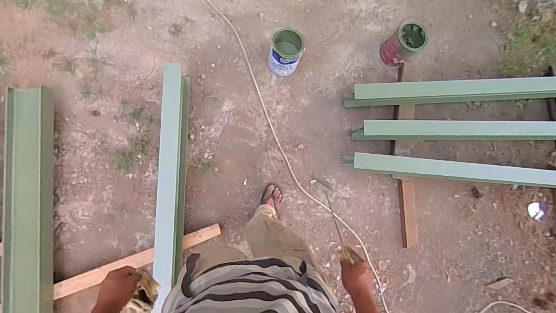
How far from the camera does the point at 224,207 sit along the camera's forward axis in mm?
1358

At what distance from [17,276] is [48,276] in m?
0.105

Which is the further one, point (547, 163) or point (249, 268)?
point (547, 163)

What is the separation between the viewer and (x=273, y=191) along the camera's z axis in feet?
4.399

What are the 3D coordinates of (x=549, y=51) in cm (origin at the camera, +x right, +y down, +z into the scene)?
(171.0, -66.1, 166.1)

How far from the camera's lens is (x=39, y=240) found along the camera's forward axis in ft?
3.694

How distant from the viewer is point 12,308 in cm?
110.2

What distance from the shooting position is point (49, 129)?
1.217m

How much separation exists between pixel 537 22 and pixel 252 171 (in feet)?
6.649

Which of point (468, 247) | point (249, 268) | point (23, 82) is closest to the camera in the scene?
point (249, 268)

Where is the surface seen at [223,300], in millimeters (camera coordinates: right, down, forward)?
(-76, 199, 363)

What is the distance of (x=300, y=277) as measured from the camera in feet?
1.785

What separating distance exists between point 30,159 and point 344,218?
1507mm

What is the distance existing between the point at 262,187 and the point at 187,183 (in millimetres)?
382

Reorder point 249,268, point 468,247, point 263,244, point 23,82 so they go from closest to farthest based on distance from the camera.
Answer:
point 249,268
point 263,244
point 23,82
point 468,247

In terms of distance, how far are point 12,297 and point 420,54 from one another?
237.9 centimetres

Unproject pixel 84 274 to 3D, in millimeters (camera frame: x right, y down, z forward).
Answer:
(-914, 559, 1247)

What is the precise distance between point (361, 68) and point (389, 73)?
169 mm

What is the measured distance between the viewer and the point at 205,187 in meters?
1.361

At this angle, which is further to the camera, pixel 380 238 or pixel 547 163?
pixel 547 163

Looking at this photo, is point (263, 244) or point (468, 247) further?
point (468, 247)

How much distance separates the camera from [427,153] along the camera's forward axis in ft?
4.938

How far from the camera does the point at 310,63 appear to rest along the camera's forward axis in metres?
1.485
